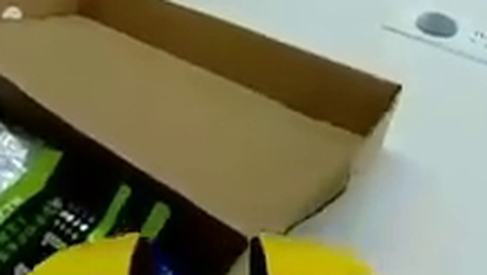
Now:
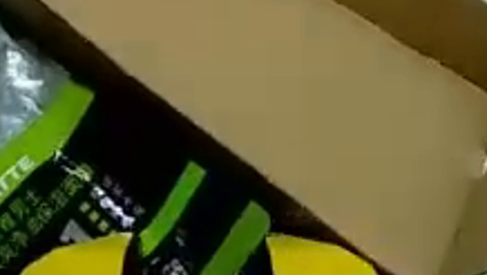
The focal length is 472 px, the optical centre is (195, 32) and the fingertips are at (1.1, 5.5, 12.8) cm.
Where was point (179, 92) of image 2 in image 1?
[125, 147]
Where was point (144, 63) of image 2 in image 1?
[99, 130]
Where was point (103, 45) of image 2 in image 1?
[71, 121]
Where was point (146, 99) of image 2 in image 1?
[101, 153]
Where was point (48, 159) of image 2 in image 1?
[31, 196]
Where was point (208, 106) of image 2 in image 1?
[146, 155]
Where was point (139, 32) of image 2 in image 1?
[91, 112]
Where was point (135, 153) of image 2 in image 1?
[89, 186]
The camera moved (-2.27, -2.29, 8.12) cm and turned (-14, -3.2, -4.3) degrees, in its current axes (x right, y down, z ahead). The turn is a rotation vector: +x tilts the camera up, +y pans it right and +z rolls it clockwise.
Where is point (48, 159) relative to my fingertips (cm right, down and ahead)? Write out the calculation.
Match in image 1: (31, 196)
Lens distortion: too large to triangulate
Estimated depth ≈ 15.3 cm
Right of the camera ≈ -5.1 cm
Down from the camera ≈ 4.4 cm
From the fingertips = (right, down, depth) − fingertips = (-5.1, 4.4, 15.3) − (1.1, 5.5, 12.8) = (-6.2, -1.1, 2.5) cm
Would closing now pinch that exact spot? no
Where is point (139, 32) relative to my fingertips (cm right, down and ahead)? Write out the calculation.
Match in image 1: (91, 112)
Lens distortion: small
With the camera's turn undone = (91, 112) rotated by (14, 3.2, 4.3) degrees = (118, -11)
Parallax in y = -11 − 32 = -43 px
Pixels from centre = -11 − 32 = -43 px
Depth = (focal length × move down − pixels from centre × move ahead) ÷ parallax = (472 × (-2.29) − (-43) × 8.12) ÷ (-43) = (-1080.88 − (-349.16)) ÷ (-43) = -731.72 ÷ (-43) = 17.0 cm
Right of the camera = (x − centre x) × depth ÷ focal length = (139 − 195) × 17.0 ÷ 472 = -2.0 cm
Down from the camera = (y − centre y) × depth ÷ focal length = (32 − 32) × 17.0 ÷ 472 = 0.0 cm
From the fingertips = (right, down, depth) − fingertips = (-2.0, 0.0, 17.0) − (1.1, 5.5, 12.8) = (-3.1, -5.5, 4.2) cm
Would closing now pinch that exact spot? no
